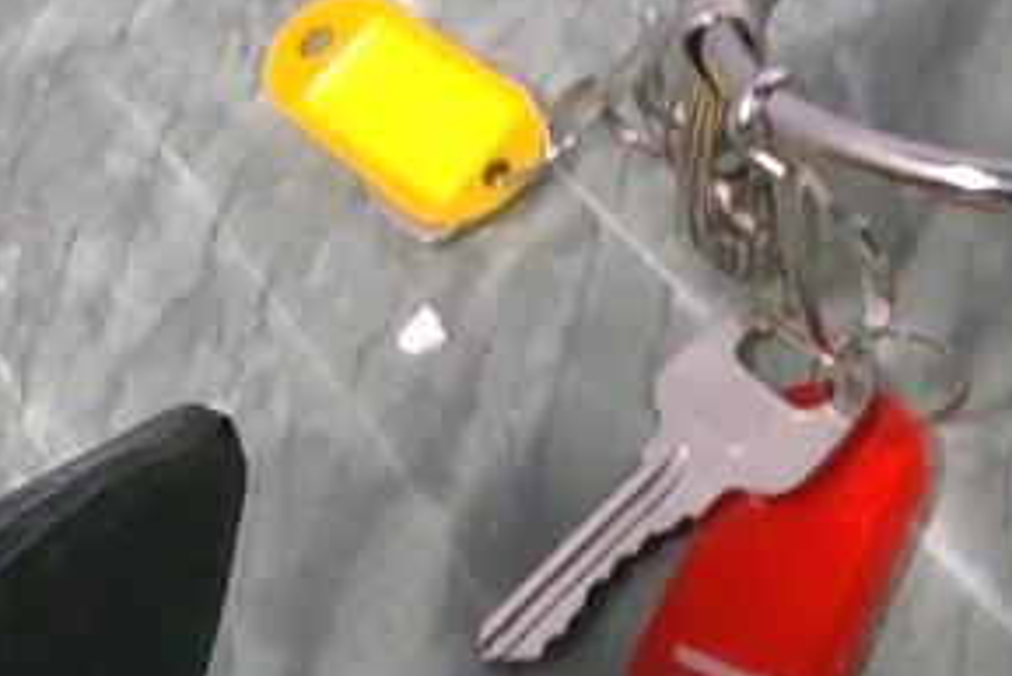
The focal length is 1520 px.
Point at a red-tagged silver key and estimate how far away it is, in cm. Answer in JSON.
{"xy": [740, 443], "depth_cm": 17.3}
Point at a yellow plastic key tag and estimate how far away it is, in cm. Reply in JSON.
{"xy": [418, 117], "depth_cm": 19.8}
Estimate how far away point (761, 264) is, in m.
0.180
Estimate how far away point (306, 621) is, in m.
0.175
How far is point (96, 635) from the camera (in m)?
0.113
